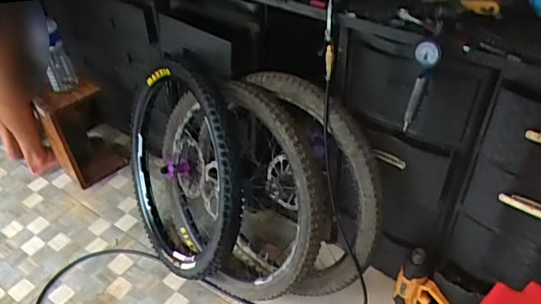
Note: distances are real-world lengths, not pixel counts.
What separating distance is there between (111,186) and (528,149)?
1.525 m

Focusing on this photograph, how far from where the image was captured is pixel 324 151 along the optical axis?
58.18 inches

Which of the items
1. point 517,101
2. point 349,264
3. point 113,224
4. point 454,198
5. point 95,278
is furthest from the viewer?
point 113,224

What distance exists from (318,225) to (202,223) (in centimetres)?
50.9

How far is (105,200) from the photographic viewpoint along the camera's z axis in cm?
187.9

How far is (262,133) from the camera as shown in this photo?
4.552ft

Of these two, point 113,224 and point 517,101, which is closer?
point 517,101

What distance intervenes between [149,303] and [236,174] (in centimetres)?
57.2

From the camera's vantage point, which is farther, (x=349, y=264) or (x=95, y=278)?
(x=95, y=278)

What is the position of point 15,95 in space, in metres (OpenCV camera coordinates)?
(-0.929, -0.208, 1.728)

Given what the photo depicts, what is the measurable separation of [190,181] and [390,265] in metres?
0.681

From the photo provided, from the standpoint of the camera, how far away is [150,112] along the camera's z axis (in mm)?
1810

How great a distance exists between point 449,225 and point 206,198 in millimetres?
727

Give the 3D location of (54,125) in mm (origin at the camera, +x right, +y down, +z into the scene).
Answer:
(-796, -99, 1746)

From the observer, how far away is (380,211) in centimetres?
121.2

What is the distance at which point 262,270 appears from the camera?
1.548m

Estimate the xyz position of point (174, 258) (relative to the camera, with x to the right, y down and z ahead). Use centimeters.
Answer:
(-30.8, 34.3, 152.2)

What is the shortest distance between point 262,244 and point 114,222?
0.574 meters

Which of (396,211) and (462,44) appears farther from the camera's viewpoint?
(396,211)

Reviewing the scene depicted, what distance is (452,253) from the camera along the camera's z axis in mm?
1280

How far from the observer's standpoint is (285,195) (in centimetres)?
141.9

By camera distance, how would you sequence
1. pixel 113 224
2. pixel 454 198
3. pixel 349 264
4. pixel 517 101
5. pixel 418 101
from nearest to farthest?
pixel 517 101 → pixel 418 101 → pixel 454 198 → pixel 349 264 → pixel 113 224

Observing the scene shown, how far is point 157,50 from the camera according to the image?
158.7 centimetres
